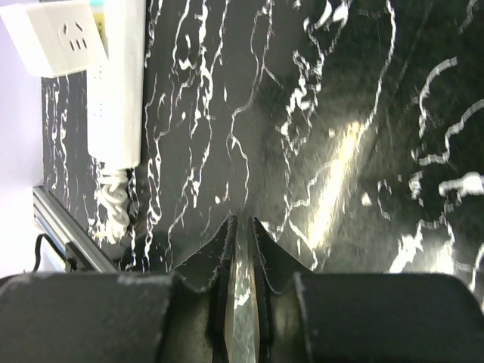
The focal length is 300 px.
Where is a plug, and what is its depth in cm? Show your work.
Position in the image: (56, 38)
Endpoints: (15, 45), (95, 25)
Span in the image = √((95 - 15)² + (45 - 25)²) = 82 px
True span ≈ 7.7 cm
Depth = focal length · true span / span in the image = 300 · 7.7 / 82 = 28.2 cm
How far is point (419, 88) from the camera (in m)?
0.161
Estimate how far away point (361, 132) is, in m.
0.185
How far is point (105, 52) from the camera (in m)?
0.309
